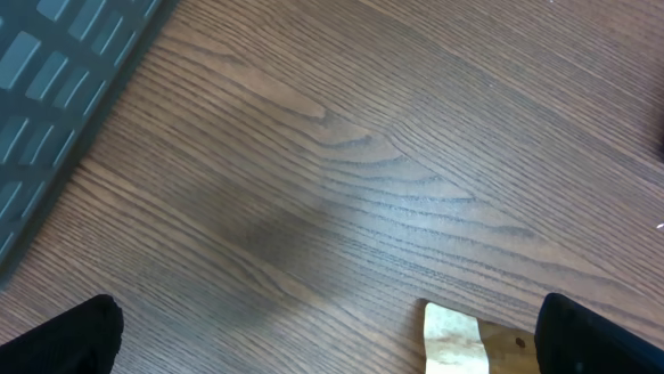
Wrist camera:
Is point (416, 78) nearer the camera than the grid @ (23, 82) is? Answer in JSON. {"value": false}
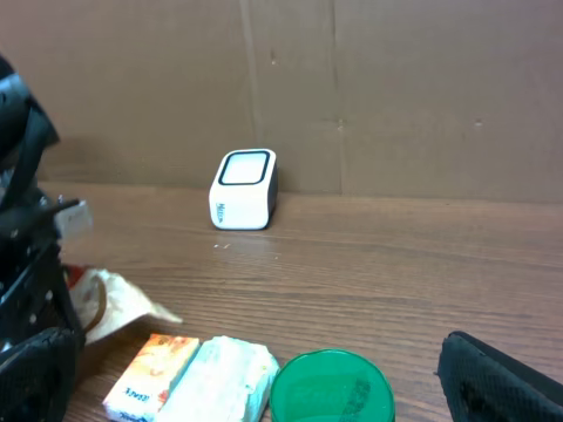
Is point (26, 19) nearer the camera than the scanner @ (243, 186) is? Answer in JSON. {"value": false}
